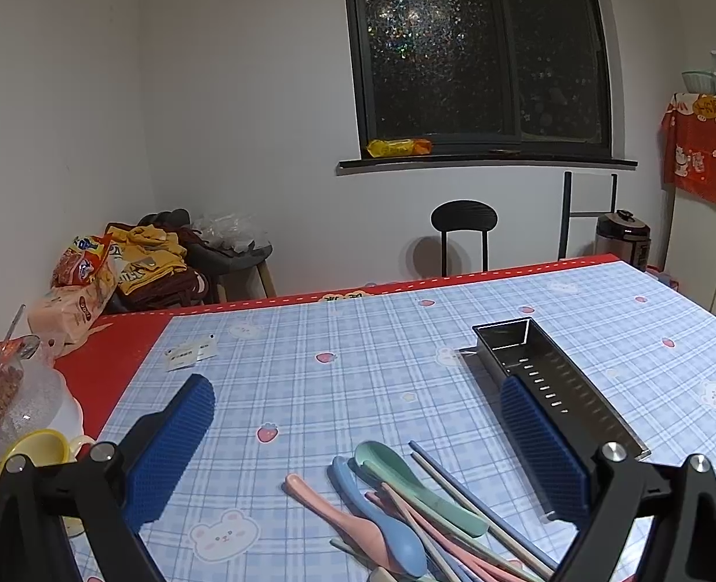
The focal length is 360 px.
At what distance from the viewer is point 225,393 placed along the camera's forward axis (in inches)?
17.54

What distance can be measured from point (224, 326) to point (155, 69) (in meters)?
1.16

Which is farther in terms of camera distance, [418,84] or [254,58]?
[418,84]

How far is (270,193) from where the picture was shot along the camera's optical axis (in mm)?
1308

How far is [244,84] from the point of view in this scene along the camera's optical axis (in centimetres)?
113.1

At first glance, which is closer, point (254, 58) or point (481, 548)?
point (481, 548)

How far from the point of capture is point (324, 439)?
36.8 cm

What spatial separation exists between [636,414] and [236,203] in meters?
1.36

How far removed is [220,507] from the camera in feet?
0.92

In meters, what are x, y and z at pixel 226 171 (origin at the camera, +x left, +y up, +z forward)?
(0.503, 0.453, 1.250)

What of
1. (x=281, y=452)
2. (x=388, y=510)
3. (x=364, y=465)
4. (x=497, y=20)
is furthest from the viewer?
(x=497, y=20)

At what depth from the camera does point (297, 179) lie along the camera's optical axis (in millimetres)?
1301

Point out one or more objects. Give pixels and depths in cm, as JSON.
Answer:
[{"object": "table", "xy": [474, 312], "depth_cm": 58.8}]

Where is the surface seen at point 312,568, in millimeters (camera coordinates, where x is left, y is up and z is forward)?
(37, -228, 226)

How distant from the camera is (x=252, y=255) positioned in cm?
114.2

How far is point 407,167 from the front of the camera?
1327mm

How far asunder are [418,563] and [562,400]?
26.8 cm

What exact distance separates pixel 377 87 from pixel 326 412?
1312 millimetres
